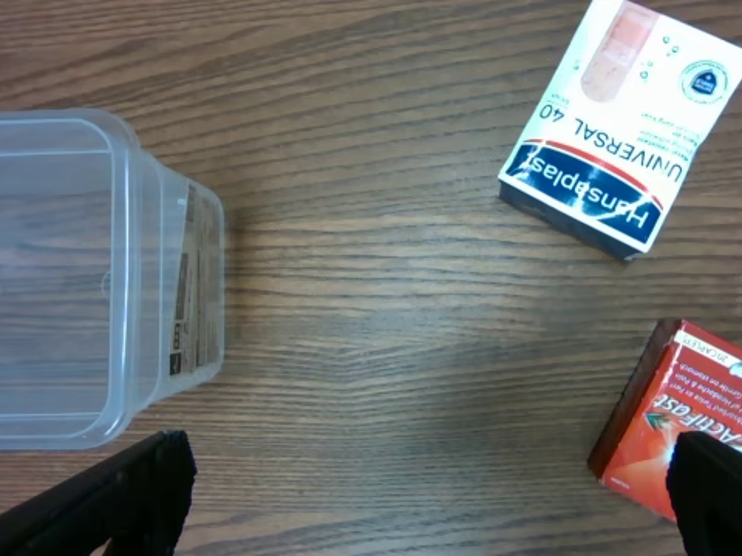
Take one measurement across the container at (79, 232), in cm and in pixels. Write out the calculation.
Physical span ≈ 13.3 cm
Edge pixels: (78, 110), (78, 448)
Span in the image = 448 − 110 = 338 px
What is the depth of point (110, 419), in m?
0.188
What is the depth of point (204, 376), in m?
0.260
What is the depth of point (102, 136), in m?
0.198
